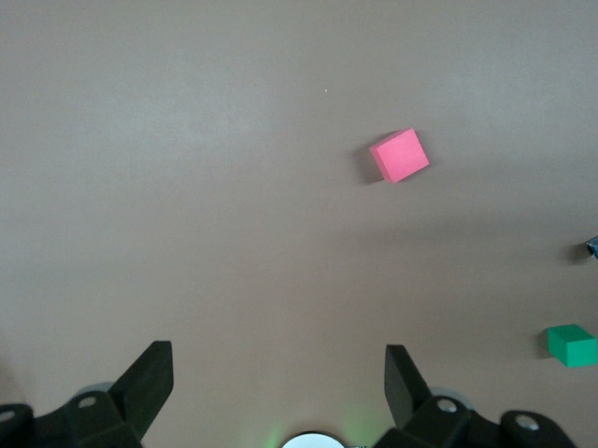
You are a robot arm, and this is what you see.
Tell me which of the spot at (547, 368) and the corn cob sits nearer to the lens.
No corn cob in view, so I can't say.

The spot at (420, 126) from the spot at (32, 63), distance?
0.62m.

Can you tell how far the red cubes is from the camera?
0.53m.

